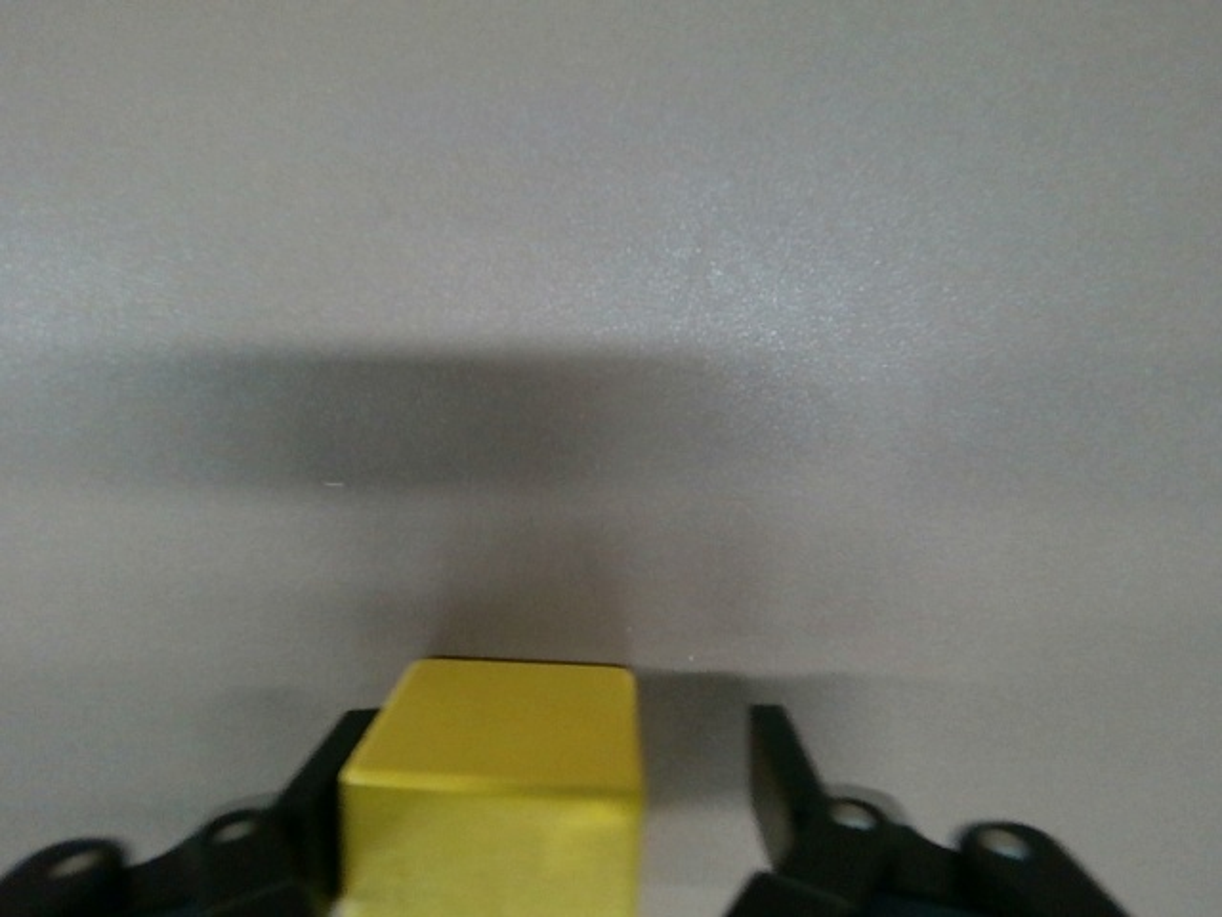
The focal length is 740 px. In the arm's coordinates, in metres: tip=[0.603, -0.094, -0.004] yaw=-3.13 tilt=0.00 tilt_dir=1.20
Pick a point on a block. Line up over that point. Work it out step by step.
Block: pixel (501, 765)
Spot straight below the gripper: (567, 730)
Gap right in the picture ≈ -0.009 m
Gap up in the picture ≈ 0.016 m (measured in the arm's xy plane; from this camera angle, the point appears below the landing spot)
Picture right, in the arm's axes = (cos(yaw), sin(yaw)) = (cos(-3.13), sin(-3.13)) = (-1.000, -0.012)
Picture up, in the arm's axes = (-sin(yaw), cos(yaw)) = (0.012, -1.000)
Move = gap right · picture right + gap up · picture up = -0.009 · (-1.000, -0.012) + 0.016 · (0.012, -1.000) = (0.009, -0.016) m
Target = tip + move = (0.603, -0.094) + (0.009, -0.016) = (0.612, -0.110) m
Distance to move = √(0.009² + (-0.016)²) = 0.018 m
Lined up before moving (within 0.02 m)? 0.018 < 0.02, so yes
